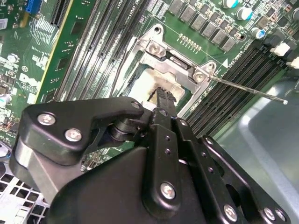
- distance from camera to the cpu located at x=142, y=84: 0.162 m
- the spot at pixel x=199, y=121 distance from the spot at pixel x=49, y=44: 0.154 m
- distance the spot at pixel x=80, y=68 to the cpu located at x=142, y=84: 0.056 m
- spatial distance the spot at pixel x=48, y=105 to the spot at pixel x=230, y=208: 0.081 m
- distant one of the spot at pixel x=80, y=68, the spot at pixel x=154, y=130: The spot at pixel x=80, y=68
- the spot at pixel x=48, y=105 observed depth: 0.075 m
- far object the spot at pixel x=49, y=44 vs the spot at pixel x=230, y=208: The spot at pixel x=49, y=44
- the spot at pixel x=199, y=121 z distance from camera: 0.191 m
